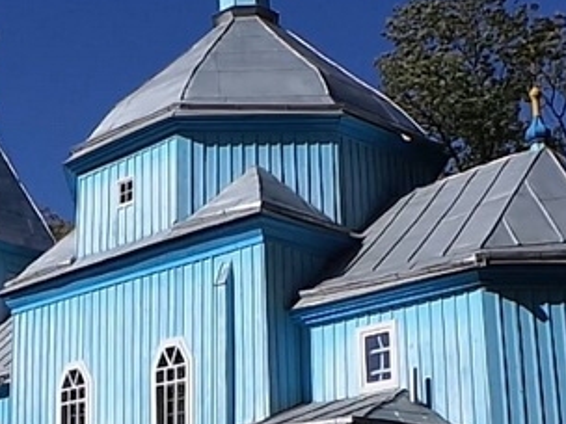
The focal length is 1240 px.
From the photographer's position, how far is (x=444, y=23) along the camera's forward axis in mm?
26169

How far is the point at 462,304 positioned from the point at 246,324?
3.15 meters

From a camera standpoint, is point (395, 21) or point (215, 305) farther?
point (395, 21)

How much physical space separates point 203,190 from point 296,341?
10.1 feet

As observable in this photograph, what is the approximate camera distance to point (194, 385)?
17.7 m

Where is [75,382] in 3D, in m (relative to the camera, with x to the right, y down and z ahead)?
(-3.34, 2.75, 19.66)

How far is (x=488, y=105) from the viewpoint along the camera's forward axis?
83.7ft

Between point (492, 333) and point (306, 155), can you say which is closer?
point (492, 333)

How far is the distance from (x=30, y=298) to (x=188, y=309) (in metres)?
3.96

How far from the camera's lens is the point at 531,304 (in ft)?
52.3

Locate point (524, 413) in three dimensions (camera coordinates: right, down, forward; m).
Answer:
(2.96, 2.50, 15.56)

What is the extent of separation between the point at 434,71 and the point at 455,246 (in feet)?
31.9

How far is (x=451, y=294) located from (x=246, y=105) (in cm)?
519

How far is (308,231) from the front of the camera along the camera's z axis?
59.7 ft

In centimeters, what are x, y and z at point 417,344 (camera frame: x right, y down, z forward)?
(176, 175, 1644)

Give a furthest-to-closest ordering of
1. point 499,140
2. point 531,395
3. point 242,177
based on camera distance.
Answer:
point 499,140, point 242,177, point 531,395

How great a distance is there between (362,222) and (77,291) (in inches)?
187

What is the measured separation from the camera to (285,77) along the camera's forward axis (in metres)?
20.4

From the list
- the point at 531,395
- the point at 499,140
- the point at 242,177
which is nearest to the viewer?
the point at 531,395

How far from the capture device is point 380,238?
1843cm

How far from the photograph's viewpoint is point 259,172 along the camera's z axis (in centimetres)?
1918

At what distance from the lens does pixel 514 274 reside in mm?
15952

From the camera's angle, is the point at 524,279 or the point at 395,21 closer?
the point at 524,279
